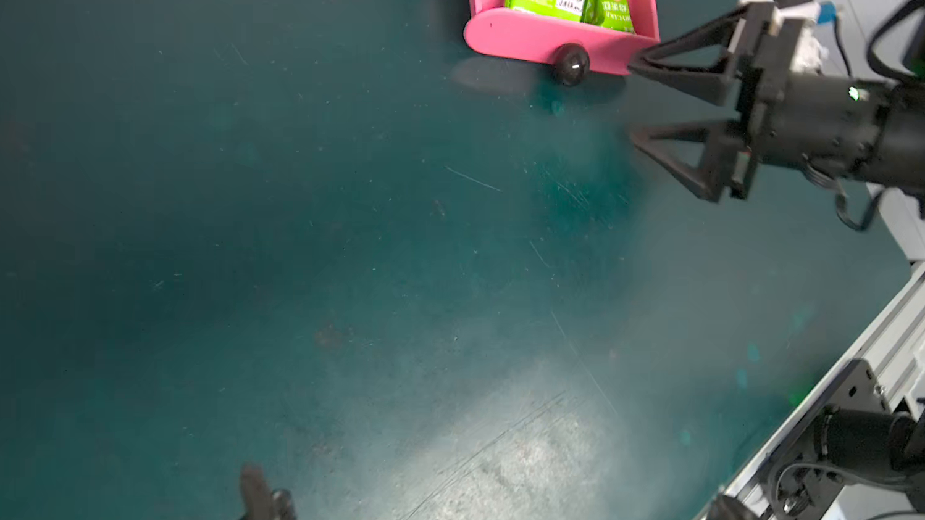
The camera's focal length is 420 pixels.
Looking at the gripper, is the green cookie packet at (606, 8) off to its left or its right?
right
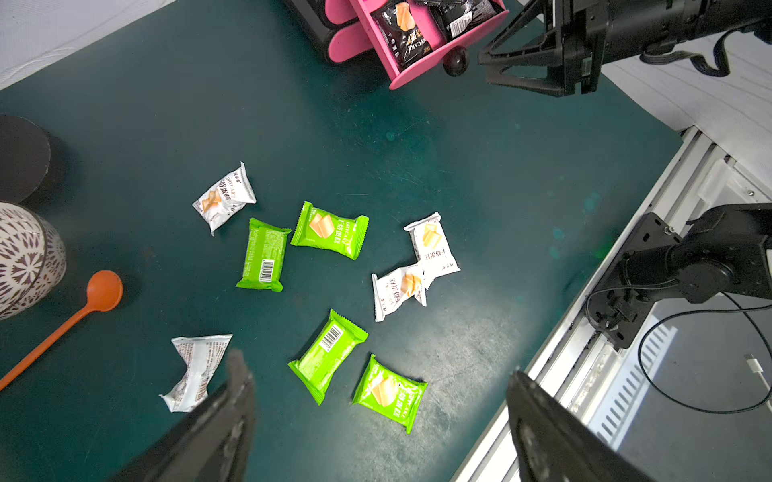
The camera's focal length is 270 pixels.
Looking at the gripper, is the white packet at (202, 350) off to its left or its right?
left
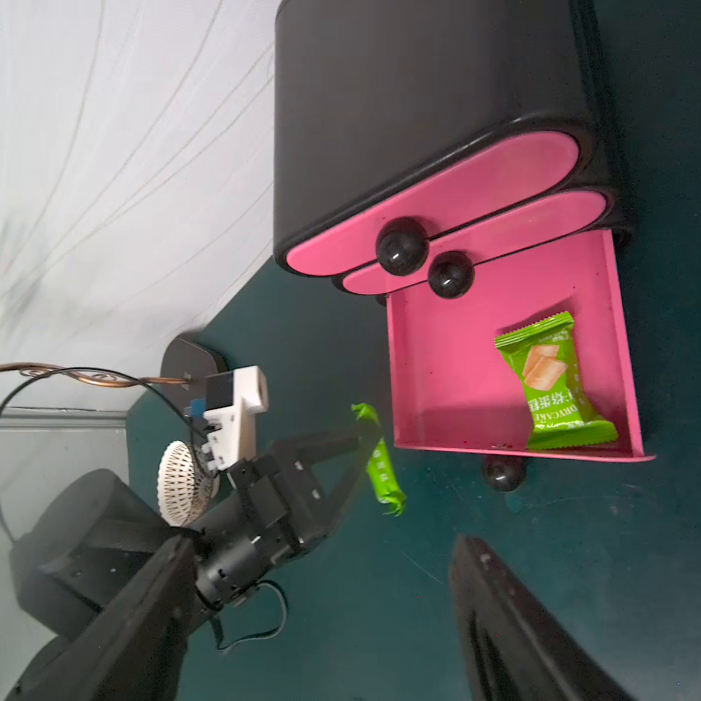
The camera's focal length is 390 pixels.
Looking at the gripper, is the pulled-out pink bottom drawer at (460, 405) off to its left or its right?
right
